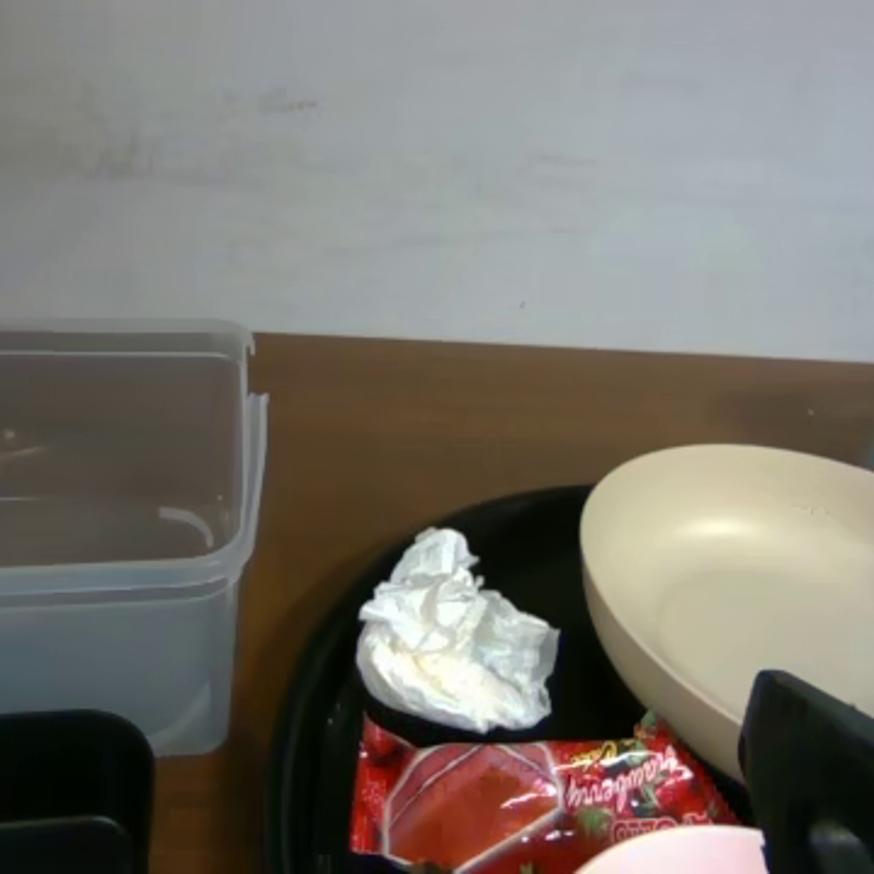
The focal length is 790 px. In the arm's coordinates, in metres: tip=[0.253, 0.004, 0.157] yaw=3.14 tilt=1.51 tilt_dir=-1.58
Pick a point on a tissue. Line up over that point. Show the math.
Tissue: at (457, 654)
Going straight down, the gripper lands: below the picture
Gap right in the picture ≈ 0.042 m
Gap up in the picture ≈ 0.152 m
Picture right, in the arm's axes = (cos(yaw), sin(yaw)) = (cos(3.14), sin(3.14)) = (-1.000, 0.002)
Picture up, in the arm's axes = (-sin(yaw), cos(yaw)) = (-0.002, -1.000)
Move = gap right · picture right + gap up · picture up = 0.042 · (-1.000, 0.002) + 0.152 · (-0.002, -1.000) = (-0.042, -0.152) m
Target = tip + move = (0.253, 0.004) + (-0.042, -0.152) = (0.211, -0.148) m
Length of the move = √((-0.042)² + (-0.152)²) = 0.158 m
Lined up before the move (within 0.02 m)? 0.158 ≥ 0.02, so no
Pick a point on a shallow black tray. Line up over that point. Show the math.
Shallow black tray: at (64, 809)
Going straight down, the gripper lands: below the picture
Gap right in the picture ≈ -0.090 m
Gap up in the picture ≈ 0.097 m
Picture right, in the arm's axes = (cos(yaw), sin(yaw)) = (cos(3.14), sin(3.14)) = (-1.000, 0.002)
Picture up, in the arm's axes = (-sin(yaw), cos(yaw)) = (-0.002, -1.000)
Move = gap right · picture right + gap up · picture up = -0.090 · (-1.000, 0.002) + 0.097 · (-0.002, -1.000) = (0.090, -0.097) m
Target = tip + move = (0.253, 0.004) + (0.090, -0.097) = (0.343, -0.093) m
Length of the move = √(0.090² + (-0.097)²) = 0.132 m
Lined up before the move (within 0.02 m)? 0.132 ≥ 0.02, so no
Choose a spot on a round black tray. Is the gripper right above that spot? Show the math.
Round black tray: at (523, 530)
Going straight down, the gripper lands: below the picture
Gap right in the picture ≈ 0.089 m
Gap up in the picture ≈ 0.267 m
Picture right, in the arm's axes = (cos(yaw), sin(yaw)) = (cos(3.14), sin(3.14)) = (-1.000, 0.002)
Picture up, in the arm's axes = (-sin(yaw), cos(yaw)) = (-0.002, -1.000)
Move = gap right · picture right + gap up · picture up = 0.089 · (-1.000, 0.002) + 0.267 · (-0.002, -1.000) = (-0.090, -0.267) m
Target = tip + move = (0.253, 0.004) + (-0.090, -0.267) = (0.163, -0.263) m
Length of the move = √((-0.090)² + (-0.267)²) = 0.282 m
Lined up (within 0.02 m)? 0.282 ≥ 0.02, so no
